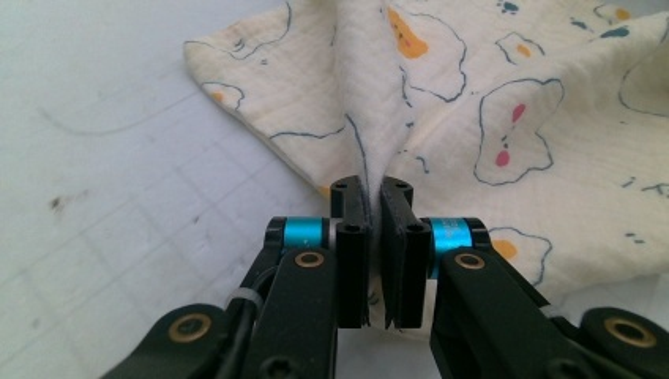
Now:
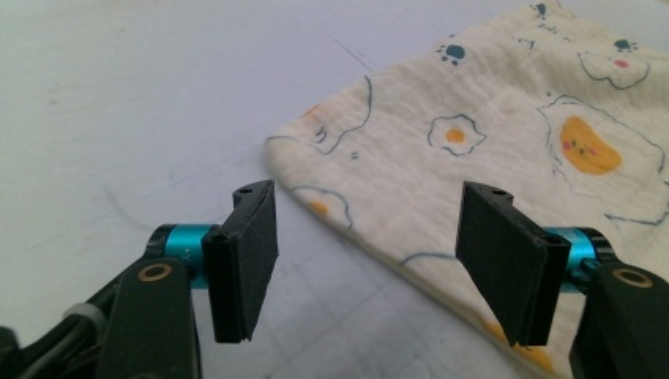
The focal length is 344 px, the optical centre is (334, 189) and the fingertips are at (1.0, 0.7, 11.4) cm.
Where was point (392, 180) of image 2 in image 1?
[291, 82]
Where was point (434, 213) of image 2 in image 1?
[318, 107]
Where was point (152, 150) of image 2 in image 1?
[79, 77]
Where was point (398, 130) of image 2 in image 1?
[309, 46]
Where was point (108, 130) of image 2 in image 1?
[35, 66]
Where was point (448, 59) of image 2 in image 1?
out of view
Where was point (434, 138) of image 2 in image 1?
[337, 49]
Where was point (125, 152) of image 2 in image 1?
[54, 81]
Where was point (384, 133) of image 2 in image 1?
[296, 48]
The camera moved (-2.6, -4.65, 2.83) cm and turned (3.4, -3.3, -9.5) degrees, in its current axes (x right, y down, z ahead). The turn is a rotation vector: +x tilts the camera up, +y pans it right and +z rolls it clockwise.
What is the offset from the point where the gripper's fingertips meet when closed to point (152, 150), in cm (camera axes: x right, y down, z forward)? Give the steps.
In image 1: (79, 77)
Lens distortion: small
Corrected for the turn = (79, 77) rotated by (-3.4, 3.3, 9.5) degrees = (132, 66)
Disparity in y = 66 - 150 = -84 px
Pixels from centre = 66 - 189 = -123 px
Depth = (focal length * move down - pixels from centre * move ahead) / disparity = (344 * (-4.65) - (-123) * 2.83) / (-84) = (-1599.6 - (-348.09)) / (-84) = -1251.51 / (-84) = 14.9 cm
Right of the camera = (x - centre x) * depth / focal length = (152 - 334) * 14.9 / 344 = -7.9 cm
Down from the camera = (y - centre y) * depth / focal length = (150 - 189) * 14.9 / 344 = -1.7 cm
From the fingertips = (right, down, depth) - fingertips = (-7.9, -1.7, 14.9) - (1.0, 0.7, 11.4) = (-8.9, -2.4, 3.5) cm
If I closed now, would that point be between the fingertips? no
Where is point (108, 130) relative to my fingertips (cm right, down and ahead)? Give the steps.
In image 1: (35, 66)
Lens distortion: small
Corrected for the turn = (35, 66) rotated by (-3.4, 3.3, 9.5) degrees = (95, 51)
Disparity in y = 51 - 130 = -79 px
Pixels from centre = 51 - 189 = -138 px
Depth = (focal length * move down - pixels from centre * move ahead) / disparity = (344 * (-4.65) - (-138) * 2.83) / (-79) = (-1599.6 - (-390.54)) / (-79) = -1209.06 / (-79) = 15.3 cm
Right of the camera ~ -10.2 cm
Down from the camera ~ -2.7 cm
From the fingertips = (right, down, depth) - fingertips = (-10.2, -2.7, 15.3) - (1.0, 0.7, 11.4) = (-11.2, -3.4, 3.9) cm
If I closed now, would that point be between the fingertips? no
